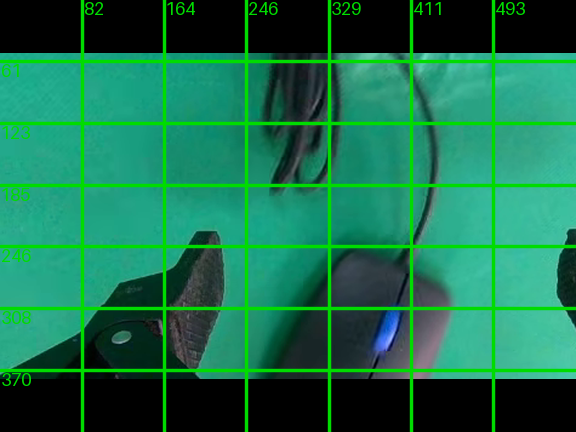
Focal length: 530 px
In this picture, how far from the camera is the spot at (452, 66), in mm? The z-distance from the camera to the spot at (452, 66) is 190 mm.
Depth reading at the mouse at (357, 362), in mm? From the lens, the mouse at (357, 362) is about 194 mm away.
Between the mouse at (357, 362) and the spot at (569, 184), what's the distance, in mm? The Euclidean distance from the mouse at (357, 362) to the spot at (569, 184) measures 112 mm.
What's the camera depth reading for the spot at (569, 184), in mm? The spot at (569, 184) appears at a camera distance of 203 mm.
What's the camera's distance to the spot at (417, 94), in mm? The estimated depth of the spot at (417, 94) from the camera is 189 mm.
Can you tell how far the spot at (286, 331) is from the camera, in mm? The spot at (286, 331) sits 211 mm from the camera.
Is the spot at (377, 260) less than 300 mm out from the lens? Yes.
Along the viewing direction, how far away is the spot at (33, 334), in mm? The spot at (33, 334) is at a depth of 207 mm.
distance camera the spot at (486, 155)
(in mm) The spot at (486, 155) sits 199 mm from the camera.
